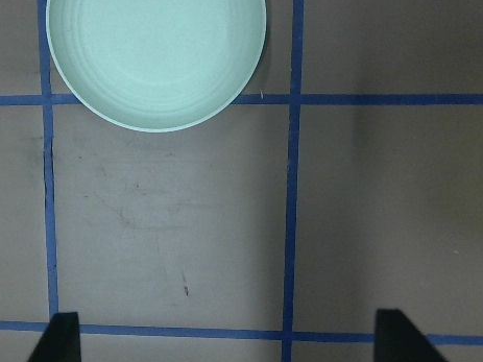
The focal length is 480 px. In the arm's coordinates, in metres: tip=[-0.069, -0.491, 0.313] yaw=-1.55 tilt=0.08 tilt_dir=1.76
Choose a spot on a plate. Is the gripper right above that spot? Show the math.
Plate: pixel (157, 11)
Where the gripper would land: (223, 169)
Error right in the picture ≈ -0.063 m
Error up in the picture ≈ 0.151 m
Picture right, in the arm's axes = (cos(yaw), sin(yaw)) = (cos(-1.55), sin(-1.55)) = (0.021, -1.000)
Picture up, in the arm's axes = (-sin(yaw), cos(yaw)) = (1.000, 0.021)
Move = error right · picture right + error up · picture up = -0.063 · (0.021, -1.000) + 0.151 · (1.000, 0.021) = (0.150, 0.066) m
New position = tip + move = (-0.069, -0.491) + (0.150, 0.066) = (0.081, -0.425) m
Distance to move = √(0.150² + 0.066²) = 0.164 m
Lined up (within 0.02 m)? 0.164 ≥ 0.02, so no
